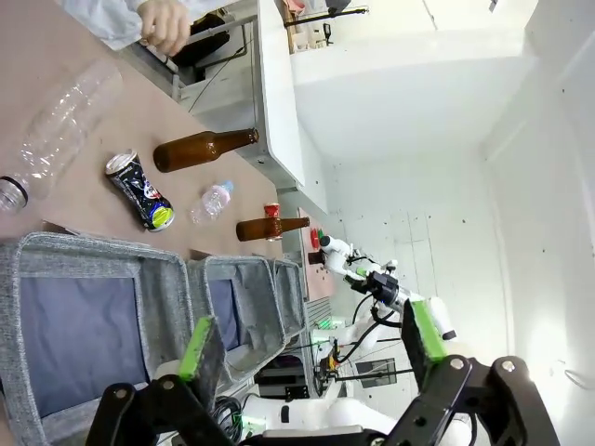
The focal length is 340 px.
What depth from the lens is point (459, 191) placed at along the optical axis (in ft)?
11.029

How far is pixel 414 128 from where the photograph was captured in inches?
110.05

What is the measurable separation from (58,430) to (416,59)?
2243 mm

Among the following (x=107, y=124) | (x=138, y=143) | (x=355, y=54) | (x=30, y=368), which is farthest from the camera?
(x=355, y=54)

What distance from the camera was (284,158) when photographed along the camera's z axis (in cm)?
151.4

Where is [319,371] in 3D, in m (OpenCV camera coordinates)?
(0.140, 0.920, 2.036)

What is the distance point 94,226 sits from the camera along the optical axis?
0.400 m

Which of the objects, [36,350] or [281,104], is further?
[281,104]

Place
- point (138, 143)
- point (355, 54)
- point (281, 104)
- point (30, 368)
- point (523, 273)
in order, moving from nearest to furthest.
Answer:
point (30, 368) < point (138, 143) < point (281, 104) < point (355, 54) < point (523, 273)

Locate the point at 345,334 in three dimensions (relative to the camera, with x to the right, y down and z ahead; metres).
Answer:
(0.301, 0.674, 2.040)

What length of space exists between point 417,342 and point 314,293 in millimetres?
2191

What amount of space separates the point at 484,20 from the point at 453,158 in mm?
1557

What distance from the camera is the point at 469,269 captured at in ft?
10.602

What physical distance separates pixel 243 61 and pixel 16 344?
2234 mm

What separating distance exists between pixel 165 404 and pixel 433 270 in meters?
3.624

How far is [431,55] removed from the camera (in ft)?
5.870

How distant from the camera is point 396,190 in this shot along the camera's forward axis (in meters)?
3.584

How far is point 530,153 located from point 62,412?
2.960 m

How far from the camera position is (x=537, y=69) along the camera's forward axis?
5.518 ft

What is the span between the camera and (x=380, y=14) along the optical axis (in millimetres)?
2756

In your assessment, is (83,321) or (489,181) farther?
(489,181)

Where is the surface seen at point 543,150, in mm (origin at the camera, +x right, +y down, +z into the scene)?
(1809, -567, 1974)
